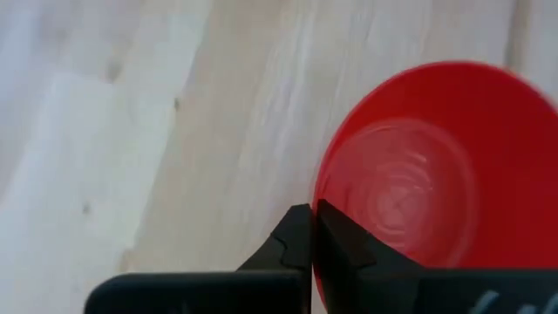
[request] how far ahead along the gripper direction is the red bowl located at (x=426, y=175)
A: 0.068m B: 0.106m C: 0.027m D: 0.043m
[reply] C: 0.027m
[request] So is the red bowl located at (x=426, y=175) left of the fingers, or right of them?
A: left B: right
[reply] B: right
